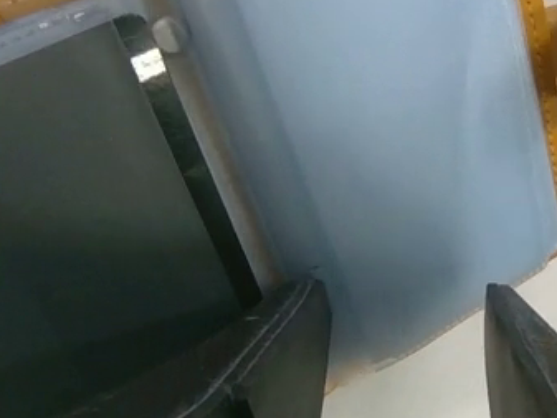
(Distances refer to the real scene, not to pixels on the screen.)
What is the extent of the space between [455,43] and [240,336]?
7.3cm

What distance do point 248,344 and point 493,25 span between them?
82 mm

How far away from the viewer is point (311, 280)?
0.139 meters

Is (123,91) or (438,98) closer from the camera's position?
(123,91)

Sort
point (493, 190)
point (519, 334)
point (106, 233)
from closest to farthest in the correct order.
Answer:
point (519, 334) → point (106, 233) → point (493, 190)

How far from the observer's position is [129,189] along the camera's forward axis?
0.126 m

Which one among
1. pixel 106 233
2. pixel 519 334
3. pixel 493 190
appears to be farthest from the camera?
pixel 493 190

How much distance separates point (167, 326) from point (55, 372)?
1.9cm

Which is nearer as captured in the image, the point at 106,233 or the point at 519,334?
the point at 519,334

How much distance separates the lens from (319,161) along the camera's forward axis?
0.455 feet

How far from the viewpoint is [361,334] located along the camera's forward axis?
15.4 cm

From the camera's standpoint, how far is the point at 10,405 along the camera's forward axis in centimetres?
12.7

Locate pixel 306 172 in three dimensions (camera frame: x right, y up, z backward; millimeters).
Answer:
(6, 7, -138)

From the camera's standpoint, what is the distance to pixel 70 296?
0.415 ft

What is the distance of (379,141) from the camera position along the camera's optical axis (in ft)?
0.466

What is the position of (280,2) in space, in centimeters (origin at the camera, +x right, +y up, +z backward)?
(0.1, 3.5, -12.5)

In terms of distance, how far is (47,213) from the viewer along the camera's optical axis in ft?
0.399

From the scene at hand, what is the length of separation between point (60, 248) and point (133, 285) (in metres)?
0.014

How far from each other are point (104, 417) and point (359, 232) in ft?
0.249

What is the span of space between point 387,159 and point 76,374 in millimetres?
69

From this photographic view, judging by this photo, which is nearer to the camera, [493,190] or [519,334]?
[519,334]

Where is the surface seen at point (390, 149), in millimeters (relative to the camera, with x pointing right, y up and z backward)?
(23, 12, -143)

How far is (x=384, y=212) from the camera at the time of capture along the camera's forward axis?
0.148 meters
